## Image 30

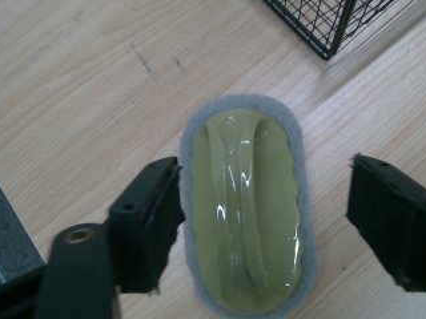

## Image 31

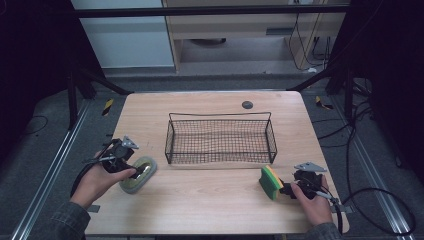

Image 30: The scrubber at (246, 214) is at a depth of 15.4 centimeters.
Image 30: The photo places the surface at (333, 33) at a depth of 19.5 centimeters.
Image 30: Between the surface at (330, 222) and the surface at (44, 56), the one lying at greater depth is the surface at (44, 56).
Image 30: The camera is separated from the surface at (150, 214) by 7.6 centimeters.
